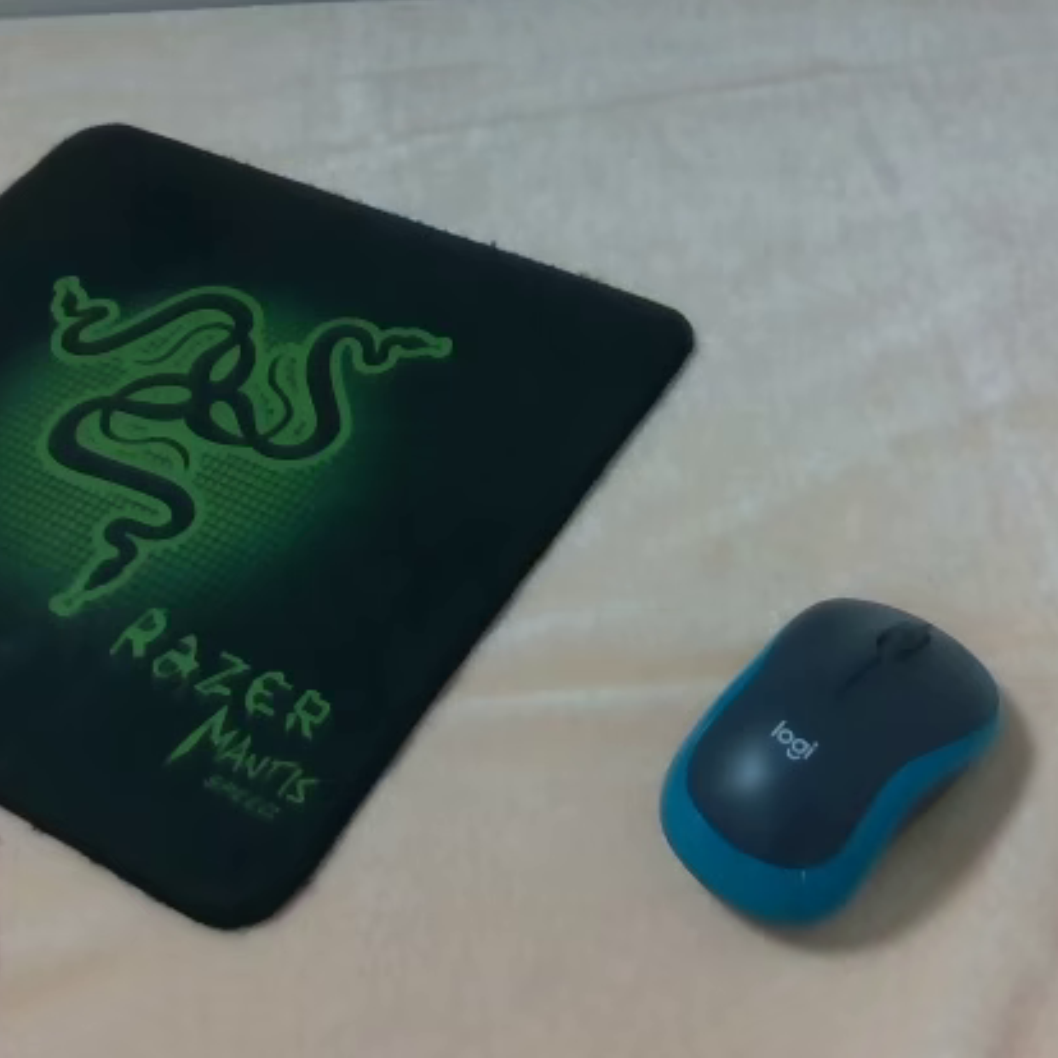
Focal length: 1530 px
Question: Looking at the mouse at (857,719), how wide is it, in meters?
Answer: Somewhere near 0.052 m.

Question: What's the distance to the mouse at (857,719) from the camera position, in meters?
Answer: Looks like 0.373 m.

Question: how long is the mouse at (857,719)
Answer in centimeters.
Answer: Roughly 9.1 cm at its longest.

